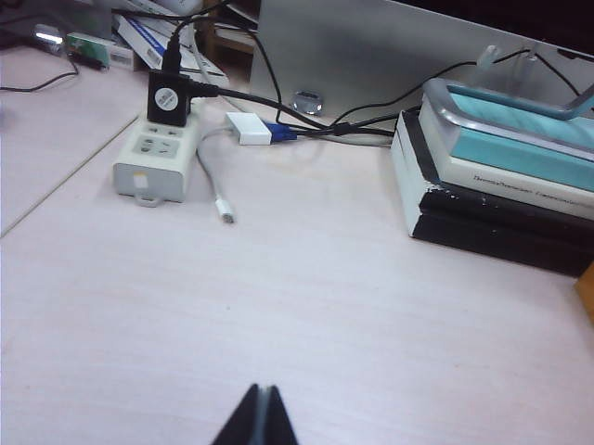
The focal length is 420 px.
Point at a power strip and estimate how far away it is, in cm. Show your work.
Pixel: (151, 167)
Edge pixels: (127, 142), (191, 158)
Size in pixels = sqrt((191 - 127)**2 + (158 - 142)**2) = 66 px
Actual size ~ 5.3 cm
Depth = focal length * actual size / size in pixels = 420 * 5.3 / 66 = 33.7 cm
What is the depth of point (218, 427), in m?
0.22
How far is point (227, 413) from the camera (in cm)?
22.7
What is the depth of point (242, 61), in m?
0.67
